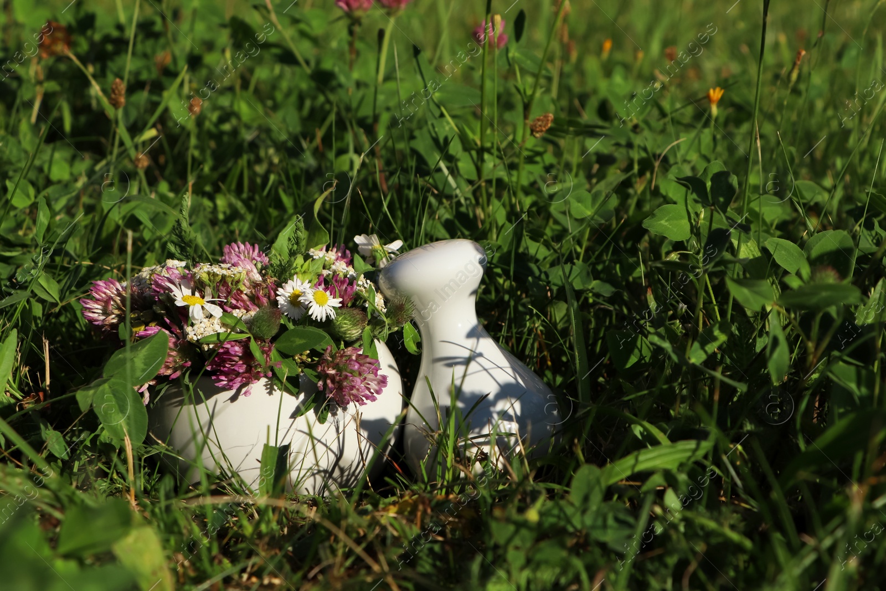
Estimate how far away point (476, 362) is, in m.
0.88
